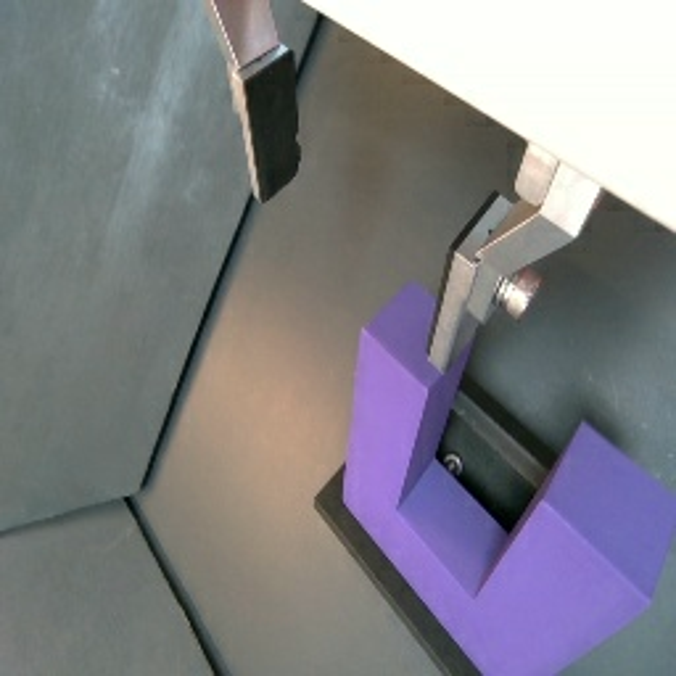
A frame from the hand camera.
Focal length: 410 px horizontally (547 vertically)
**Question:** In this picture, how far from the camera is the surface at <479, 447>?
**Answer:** 210 mm.

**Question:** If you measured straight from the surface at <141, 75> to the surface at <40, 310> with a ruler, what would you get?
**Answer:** 146 mm.

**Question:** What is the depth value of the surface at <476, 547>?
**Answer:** 174 mm.

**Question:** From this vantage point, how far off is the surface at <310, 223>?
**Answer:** 276 mm.

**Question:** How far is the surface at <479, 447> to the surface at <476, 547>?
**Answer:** 46 mm.

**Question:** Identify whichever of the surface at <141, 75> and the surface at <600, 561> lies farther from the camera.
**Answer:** The surface at <141, 75>.

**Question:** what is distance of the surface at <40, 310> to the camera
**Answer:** 296 mm.

